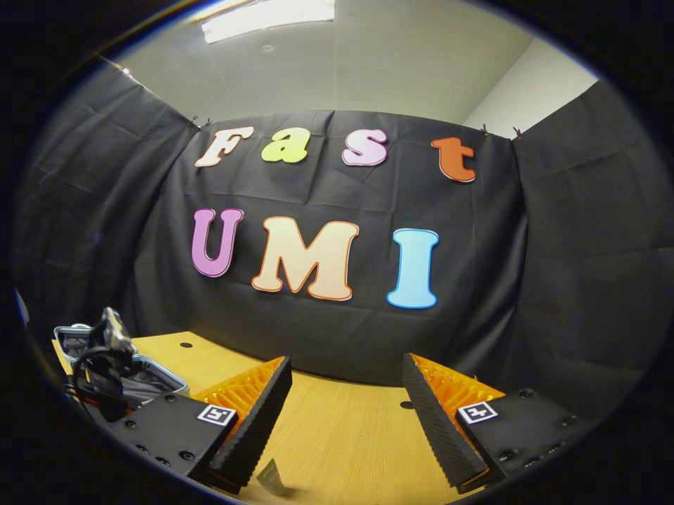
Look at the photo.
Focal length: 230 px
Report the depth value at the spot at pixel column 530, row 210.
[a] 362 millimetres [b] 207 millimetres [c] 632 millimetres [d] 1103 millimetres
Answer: [c] 632 millimetres
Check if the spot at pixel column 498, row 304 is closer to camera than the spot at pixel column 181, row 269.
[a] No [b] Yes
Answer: [b] Yes
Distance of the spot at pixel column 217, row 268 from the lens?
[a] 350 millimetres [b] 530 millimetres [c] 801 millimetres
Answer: [c] 801 millimetres
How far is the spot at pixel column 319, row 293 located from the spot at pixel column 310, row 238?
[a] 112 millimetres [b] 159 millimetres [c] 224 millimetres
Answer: [c] 224 millimetres
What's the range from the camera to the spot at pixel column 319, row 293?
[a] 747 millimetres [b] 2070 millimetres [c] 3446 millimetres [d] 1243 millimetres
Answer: [a] 747 millimetres
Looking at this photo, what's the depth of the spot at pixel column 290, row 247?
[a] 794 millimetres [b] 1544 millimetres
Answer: [a] 794 millimetres
